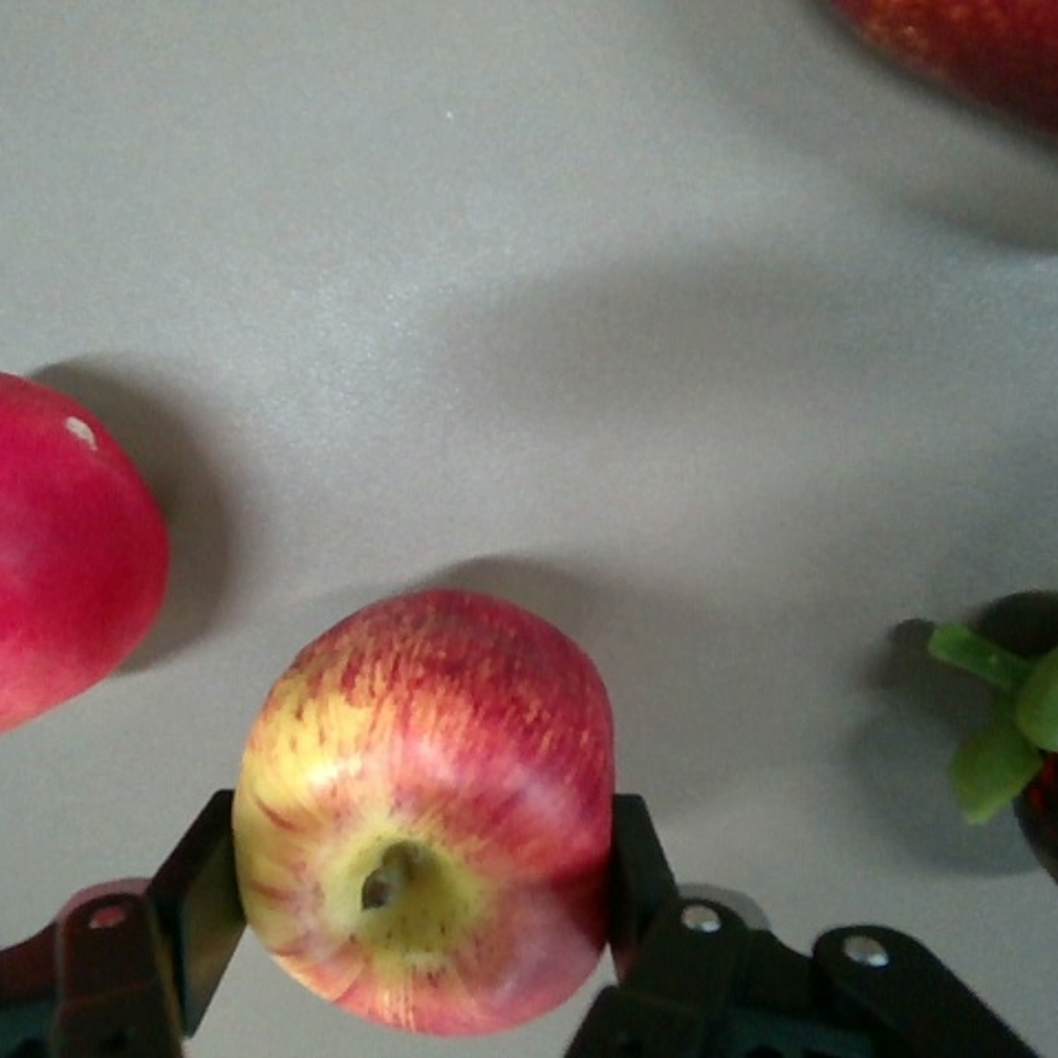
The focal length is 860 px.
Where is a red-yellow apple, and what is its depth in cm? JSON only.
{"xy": [422, 799], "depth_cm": 12.9}
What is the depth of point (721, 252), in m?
0.17
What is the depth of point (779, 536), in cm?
18.5
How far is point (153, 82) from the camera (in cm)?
18.2
